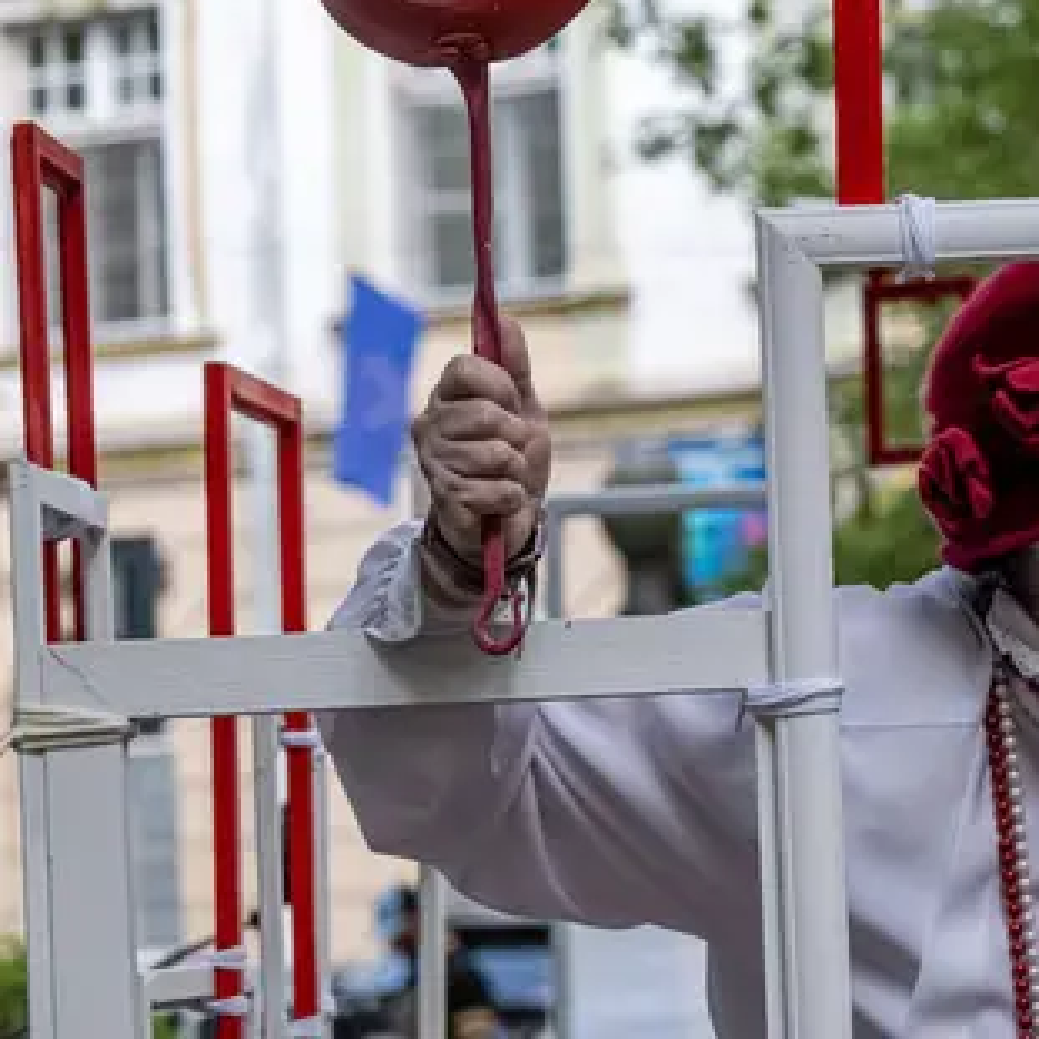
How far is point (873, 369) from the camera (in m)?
5.240
